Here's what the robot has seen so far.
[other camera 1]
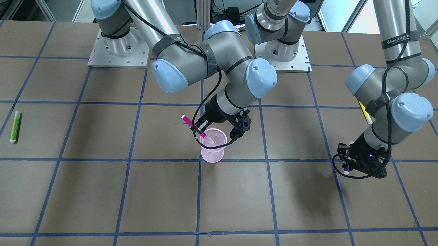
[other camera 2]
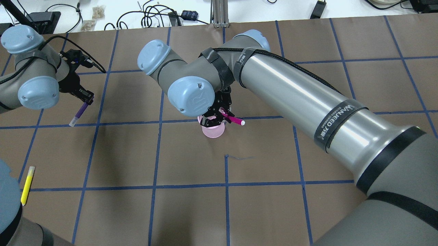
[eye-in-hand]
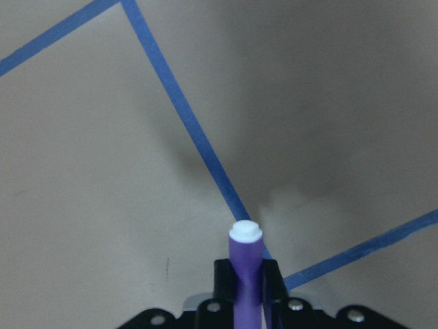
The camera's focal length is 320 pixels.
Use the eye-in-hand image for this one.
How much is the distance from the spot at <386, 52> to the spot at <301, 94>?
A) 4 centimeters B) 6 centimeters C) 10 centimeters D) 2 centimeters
B)
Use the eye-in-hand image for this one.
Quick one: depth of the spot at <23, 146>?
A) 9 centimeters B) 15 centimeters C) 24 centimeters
C)
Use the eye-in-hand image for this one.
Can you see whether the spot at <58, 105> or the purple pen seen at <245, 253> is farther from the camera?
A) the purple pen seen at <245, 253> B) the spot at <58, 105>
B)
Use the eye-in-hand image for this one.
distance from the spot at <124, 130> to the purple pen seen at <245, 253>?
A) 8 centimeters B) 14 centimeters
B)
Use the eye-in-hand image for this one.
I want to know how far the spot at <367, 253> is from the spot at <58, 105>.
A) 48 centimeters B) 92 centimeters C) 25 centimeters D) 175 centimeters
C)
